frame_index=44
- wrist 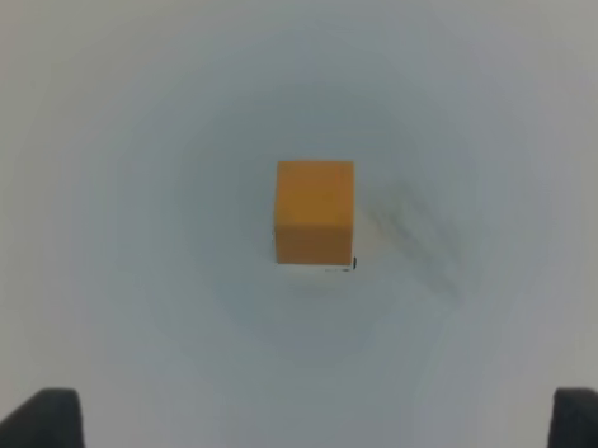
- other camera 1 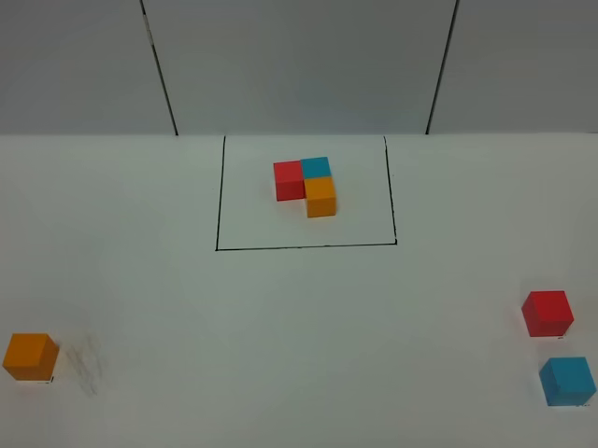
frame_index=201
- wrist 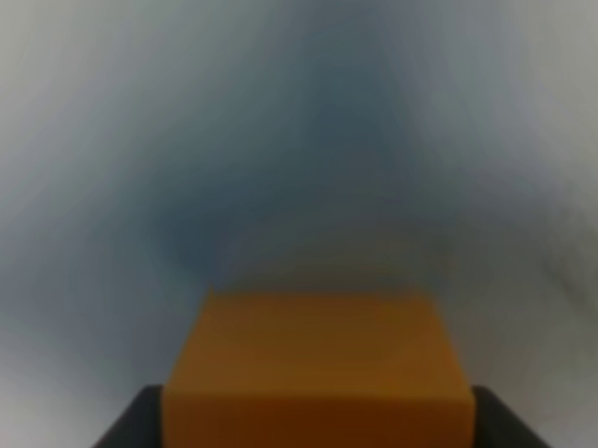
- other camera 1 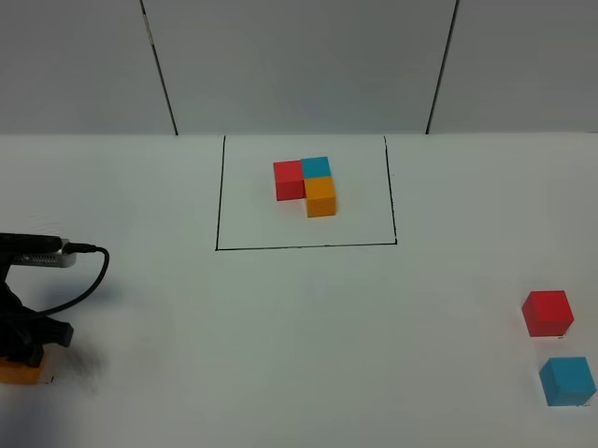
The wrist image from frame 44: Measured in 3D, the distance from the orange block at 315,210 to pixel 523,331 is 12.8 cm.
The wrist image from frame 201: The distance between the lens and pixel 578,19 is 12.8 cm.
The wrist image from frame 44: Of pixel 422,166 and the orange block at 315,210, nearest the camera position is the orange block at 315,210.
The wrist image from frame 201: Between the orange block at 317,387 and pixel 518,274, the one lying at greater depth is pixel 518,274.
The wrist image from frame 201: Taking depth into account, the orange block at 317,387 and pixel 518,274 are 5.9 cm apart.
